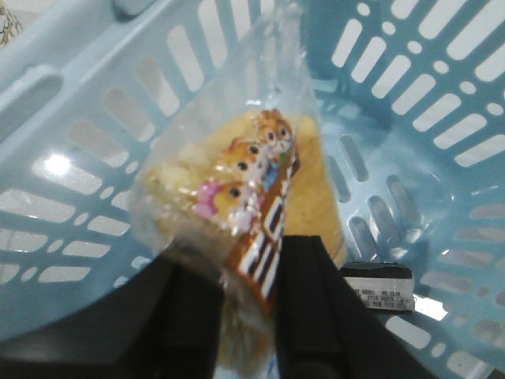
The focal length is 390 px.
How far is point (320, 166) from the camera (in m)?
0.142
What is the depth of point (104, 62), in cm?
16.3
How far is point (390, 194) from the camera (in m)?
0.293
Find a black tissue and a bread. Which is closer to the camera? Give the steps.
Black tissue: pixel (379, 283), depth: about 24.7 cm
Bread: pixel (237, 170), depth: about 9.5 cm
Depths: 9.5 < 24.7
Closer: bread
